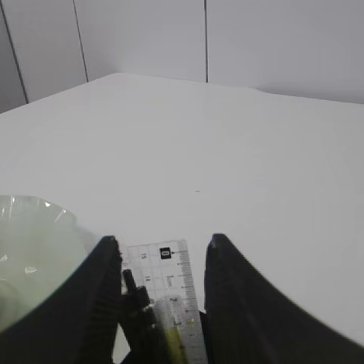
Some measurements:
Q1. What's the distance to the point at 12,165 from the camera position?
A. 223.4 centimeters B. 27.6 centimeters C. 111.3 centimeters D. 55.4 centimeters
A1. D

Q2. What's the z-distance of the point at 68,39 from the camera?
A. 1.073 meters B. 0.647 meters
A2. A

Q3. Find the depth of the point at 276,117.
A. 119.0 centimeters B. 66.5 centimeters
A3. B

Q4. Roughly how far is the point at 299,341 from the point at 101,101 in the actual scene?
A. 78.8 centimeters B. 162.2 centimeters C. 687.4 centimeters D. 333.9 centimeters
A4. A

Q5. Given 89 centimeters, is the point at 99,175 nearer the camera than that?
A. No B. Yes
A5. B

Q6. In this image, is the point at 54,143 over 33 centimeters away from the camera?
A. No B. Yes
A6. B

